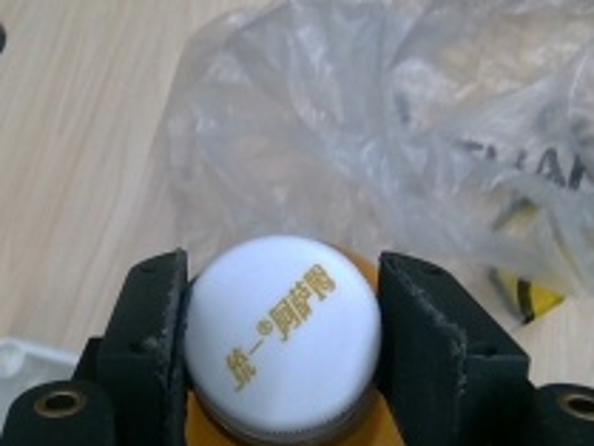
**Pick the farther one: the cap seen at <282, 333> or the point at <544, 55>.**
Probably the point at <544, 55>.

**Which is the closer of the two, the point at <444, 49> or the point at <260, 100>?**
The point at <260, 100> is closest.

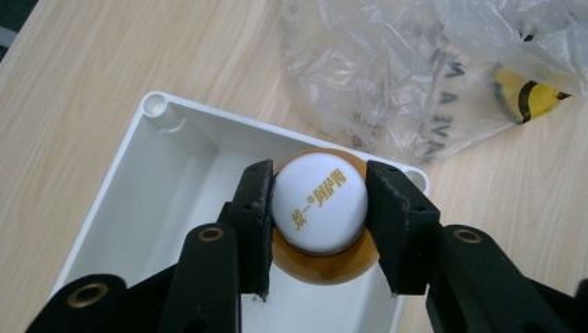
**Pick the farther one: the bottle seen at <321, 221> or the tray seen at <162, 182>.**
Probably the tray.

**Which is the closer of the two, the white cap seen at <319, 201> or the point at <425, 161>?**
The white cap seen at <319, 201> is closest.

